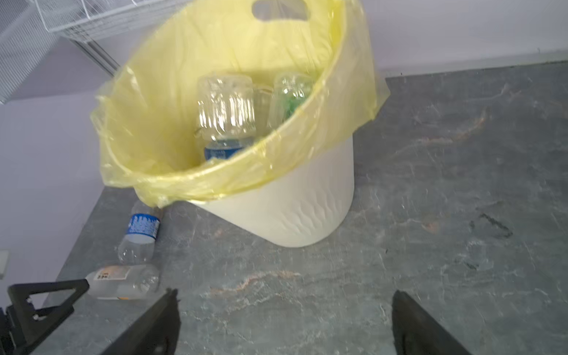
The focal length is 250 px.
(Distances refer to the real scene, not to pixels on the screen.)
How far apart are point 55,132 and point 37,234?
0.782 feet

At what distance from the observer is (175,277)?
1.632ft

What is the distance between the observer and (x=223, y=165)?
173 millimetres

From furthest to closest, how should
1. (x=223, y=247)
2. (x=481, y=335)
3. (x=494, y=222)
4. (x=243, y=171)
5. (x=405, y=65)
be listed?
(x=405, y=65) > (x=223, y=247) > (x=494, y=222) > (x=481, y=335) > (x=243, y=171)

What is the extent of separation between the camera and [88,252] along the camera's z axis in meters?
0.606

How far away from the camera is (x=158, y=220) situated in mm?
549

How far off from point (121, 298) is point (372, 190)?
0.499 m

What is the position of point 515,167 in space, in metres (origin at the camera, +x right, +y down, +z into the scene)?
(0.358, -0.014, 0.380)

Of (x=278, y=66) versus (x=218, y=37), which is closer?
(x=218, y=37)

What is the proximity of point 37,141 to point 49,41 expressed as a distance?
0.242 m

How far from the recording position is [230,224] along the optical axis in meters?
0.505

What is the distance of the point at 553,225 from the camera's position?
337mm

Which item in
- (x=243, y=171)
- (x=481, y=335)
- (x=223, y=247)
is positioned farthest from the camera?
(x=223, y=247)

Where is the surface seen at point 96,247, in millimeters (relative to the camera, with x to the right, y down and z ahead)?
(-454, 156, 606)

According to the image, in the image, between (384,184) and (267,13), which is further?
(384,184)

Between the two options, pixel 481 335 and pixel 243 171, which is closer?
pixel 243 171

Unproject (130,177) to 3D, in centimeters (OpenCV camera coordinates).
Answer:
(-12.3, -0.1, 19.8)

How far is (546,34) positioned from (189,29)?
61.4 cm

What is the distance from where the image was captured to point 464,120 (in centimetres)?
43.6

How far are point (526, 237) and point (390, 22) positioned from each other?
40.3cm

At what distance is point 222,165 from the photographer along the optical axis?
17.4cm

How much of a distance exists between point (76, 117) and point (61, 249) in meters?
0.325

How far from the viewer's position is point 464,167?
1.327 ft
